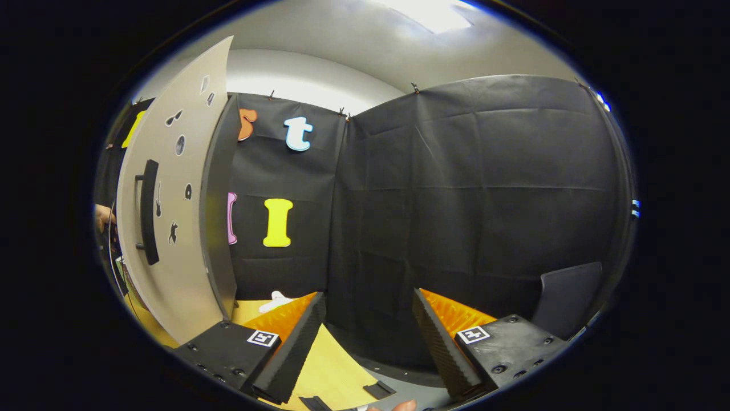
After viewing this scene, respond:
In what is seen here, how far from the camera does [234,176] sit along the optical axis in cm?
77.9

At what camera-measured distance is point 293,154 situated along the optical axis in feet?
3.29

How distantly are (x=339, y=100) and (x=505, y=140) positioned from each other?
1245 mm

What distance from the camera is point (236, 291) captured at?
773 mm

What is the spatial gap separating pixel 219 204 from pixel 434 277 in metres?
0.87

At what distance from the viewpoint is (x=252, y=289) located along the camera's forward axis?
2.776ft

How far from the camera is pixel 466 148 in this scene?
0.61 m

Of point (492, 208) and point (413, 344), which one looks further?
point (413, 344)

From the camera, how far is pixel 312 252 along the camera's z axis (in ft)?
3.70

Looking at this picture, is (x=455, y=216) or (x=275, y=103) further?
(x=275, y=103)

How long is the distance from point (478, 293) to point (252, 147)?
52.37 inches

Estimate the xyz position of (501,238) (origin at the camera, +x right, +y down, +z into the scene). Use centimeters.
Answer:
(47.1, 11.3, 50.4)

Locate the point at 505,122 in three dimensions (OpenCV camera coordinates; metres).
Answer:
(0.535, -0.381, 0.471)

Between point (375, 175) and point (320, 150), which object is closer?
point (375, 175)

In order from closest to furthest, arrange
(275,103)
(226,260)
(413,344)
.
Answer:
(226,260)
(413,344)
(275,103)

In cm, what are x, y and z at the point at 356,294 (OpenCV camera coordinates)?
(-6.0, 58.5, 101.5)

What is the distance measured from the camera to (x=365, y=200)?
1014mm

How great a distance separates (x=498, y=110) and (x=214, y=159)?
1.00m

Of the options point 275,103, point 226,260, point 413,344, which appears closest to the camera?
point 226,260

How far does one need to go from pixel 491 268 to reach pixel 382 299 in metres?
0.59

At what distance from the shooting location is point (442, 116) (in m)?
0.68

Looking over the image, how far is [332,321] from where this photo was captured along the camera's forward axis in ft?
3.90

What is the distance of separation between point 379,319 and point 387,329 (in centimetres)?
8.2
